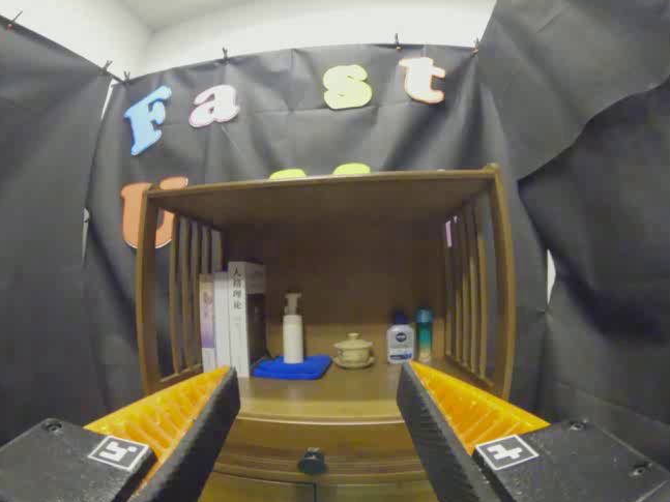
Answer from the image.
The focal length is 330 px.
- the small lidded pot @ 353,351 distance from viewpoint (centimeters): 68
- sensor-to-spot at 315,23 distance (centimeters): 165
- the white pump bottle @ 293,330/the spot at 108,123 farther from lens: spot at 108,123
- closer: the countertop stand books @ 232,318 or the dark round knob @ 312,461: dark round knob
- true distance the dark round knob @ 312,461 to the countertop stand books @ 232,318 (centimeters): 36
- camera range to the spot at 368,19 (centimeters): 161
